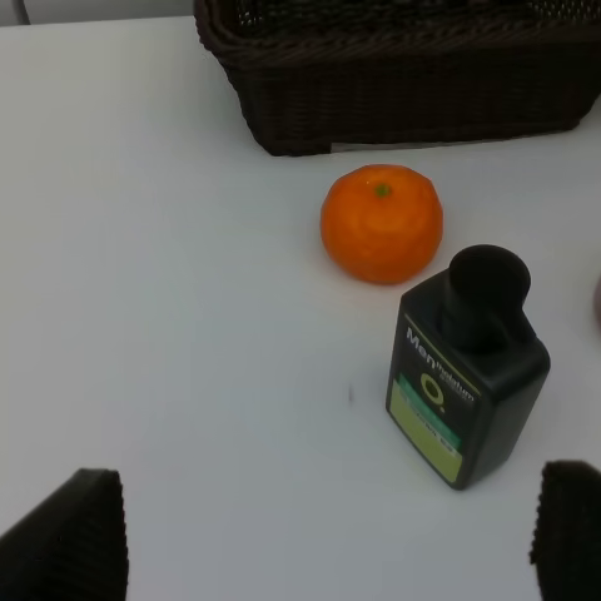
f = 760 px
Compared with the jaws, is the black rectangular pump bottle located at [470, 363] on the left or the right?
Right.

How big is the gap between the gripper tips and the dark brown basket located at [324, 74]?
38.8 centimetres.

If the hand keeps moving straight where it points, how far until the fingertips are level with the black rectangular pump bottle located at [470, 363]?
17.8 centimetres.

